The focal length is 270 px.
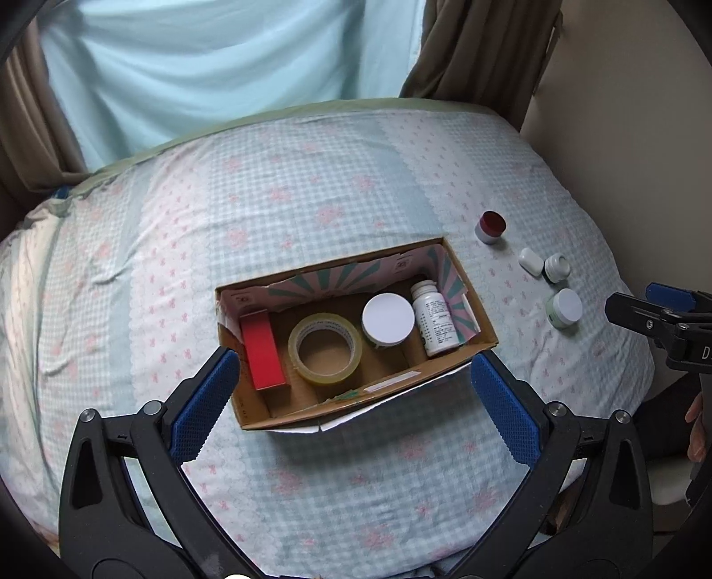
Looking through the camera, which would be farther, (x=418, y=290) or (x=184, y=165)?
(x=184, y=165)

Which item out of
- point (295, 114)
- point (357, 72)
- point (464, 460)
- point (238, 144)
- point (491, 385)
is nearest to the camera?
point (491, 385)

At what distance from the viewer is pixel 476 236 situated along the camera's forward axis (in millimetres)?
496

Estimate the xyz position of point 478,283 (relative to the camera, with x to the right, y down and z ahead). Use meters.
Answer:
(0.216, 0.017, 0.451)

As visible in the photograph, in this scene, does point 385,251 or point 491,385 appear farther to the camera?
point 385,251

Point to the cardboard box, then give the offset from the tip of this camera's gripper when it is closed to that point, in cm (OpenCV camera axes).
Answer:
(369,396), offset (1.4, 9.6, 14.1)

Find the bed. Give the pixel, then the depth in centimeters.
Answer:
(311, 187), 51.3 centimeters

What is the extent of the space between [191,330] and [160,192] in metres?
0.356

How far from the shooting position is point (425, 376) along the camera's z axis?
27.7 cm

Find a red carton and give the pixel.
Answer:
(261, 351)

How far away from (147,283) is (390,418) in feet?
1.538

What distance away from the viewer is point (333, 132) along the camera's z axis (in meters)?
0.596

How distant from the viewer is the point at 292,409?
0.332 metres

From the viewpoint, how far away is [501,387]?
81 millimetres

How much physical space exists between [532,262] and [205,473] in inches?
26.40

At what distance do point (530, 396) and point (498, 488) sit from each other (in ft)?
1.267

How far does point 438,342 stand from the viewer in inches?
13.83

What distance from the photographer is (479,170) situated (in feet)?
1.913

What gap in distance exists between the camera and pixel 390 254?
0.356m

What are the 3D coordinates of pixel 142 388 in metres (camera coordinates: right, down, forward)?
(-0.343, 0.184, 0.311)
